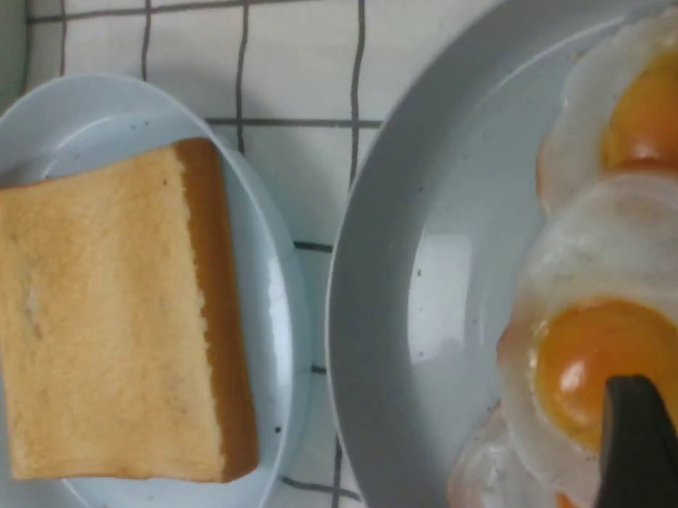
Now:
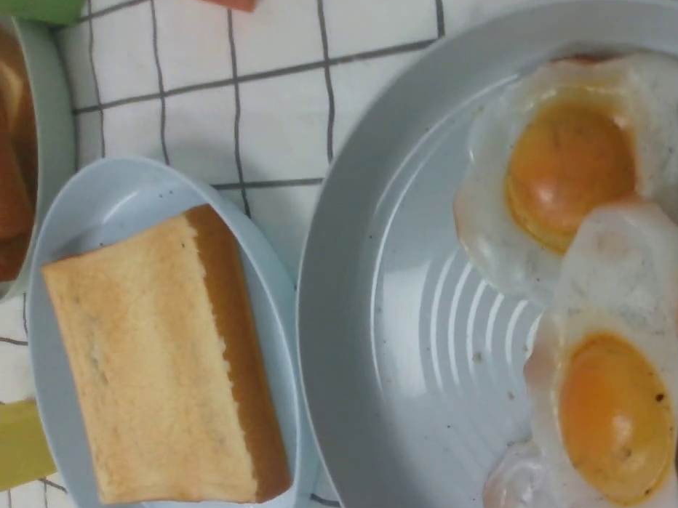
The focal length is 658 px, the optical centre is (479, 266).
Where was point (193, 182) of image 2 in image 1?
[188, 110]
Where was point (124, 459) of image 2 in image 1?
[52, 427]
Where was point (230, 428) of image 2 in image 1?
[199, 396]
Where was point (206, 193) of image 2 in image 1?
[203, 124]
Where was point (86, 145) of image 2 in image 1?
[40, 61]
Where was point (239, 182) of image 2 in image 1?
[236, 117]
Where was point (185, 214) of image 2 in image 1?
[174, 146]
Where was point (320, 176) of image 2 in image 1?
[341, 118]
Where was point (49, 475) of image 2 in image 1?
out of view
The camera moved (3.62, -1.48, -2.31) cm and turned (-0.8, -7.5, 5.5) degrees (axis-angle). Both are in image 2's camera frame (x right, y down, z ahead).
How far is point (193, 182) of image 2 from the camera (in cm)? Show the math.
Same point in image 1: (188, 110)
Lens distortion: small
With the camera's turn undone = (188, 110) rotated by (0.8, 7.5, -5.5) degrees = (272, 131)
Parallax in x = 272 − 193 = 79 px
Pixels from centre = 272 − 479 = -207 px
Depth = (focal length × move right − pixels from centre × move ahead) / parallax = (658 × 3.62 − (-207) × (-2.31)) / 79 = (2381.96 − 478.17) / 79 = 1903.79 / 79 = 24.1 cm
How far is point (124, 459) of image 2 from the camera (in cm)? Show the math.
Same point in image 1: (52, 427)
Lens distortion: small
With the camera's turn undone = (52, 427) rotated by (0.8, 7.5, -5.5) degrees = (182, 440)
Parallax in x = 182 − 124 = 58 px
Pixels from centre = 182 − 479 = -297 px
Depth = (focal length × move right − pixels from centre × move ahead) / parallax = (658 × 3.62 − (-297) × (-2.31)) / 58 = (2381.96 − 686.07) / 58 = 1695.89 / 58 = 29.2 cm
